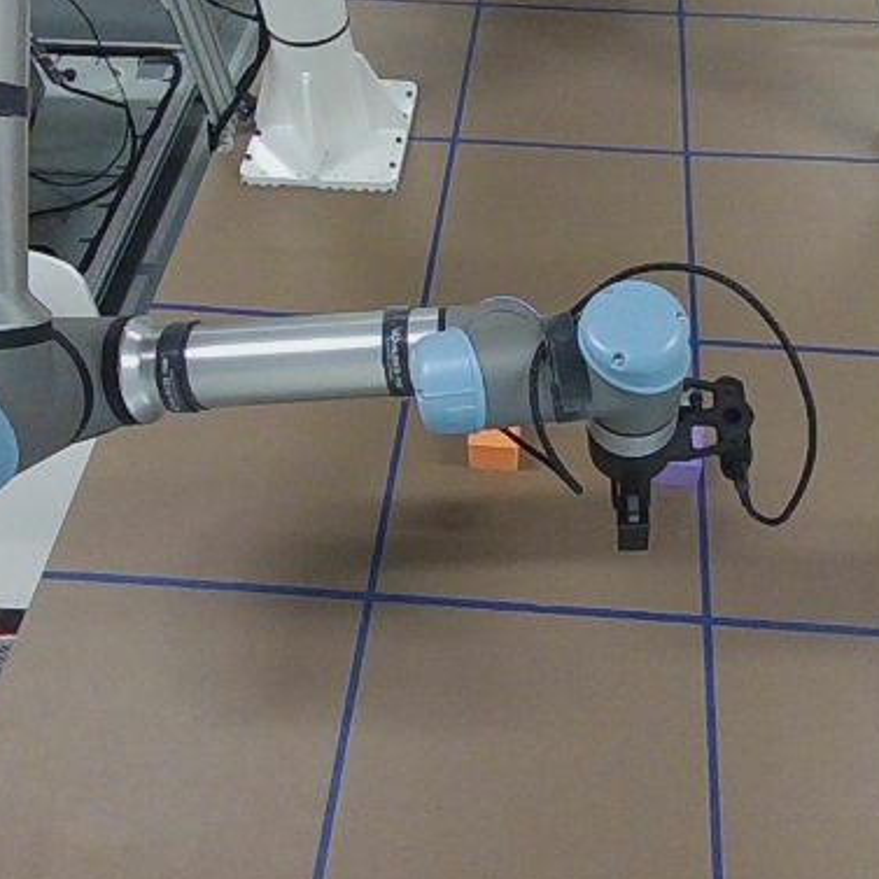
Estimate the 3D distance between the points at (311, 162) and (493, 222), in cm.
32.0
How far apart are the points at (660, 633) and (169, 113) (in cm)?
228.4
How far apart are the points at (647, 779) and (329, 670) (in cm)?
36.8
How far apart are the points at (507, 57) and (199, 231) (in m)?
0.657
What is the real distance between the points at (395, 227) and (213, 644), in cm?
66.8
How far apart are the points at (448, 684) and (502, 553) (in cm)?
16.4
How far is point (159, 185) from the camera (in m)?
2.535
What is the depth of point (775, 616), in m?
1.009
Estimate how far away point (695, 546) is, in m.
1.060
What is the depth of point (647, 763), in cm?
91.8
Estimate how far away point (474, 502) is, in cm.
109.1
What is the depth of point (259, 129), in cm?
146.3
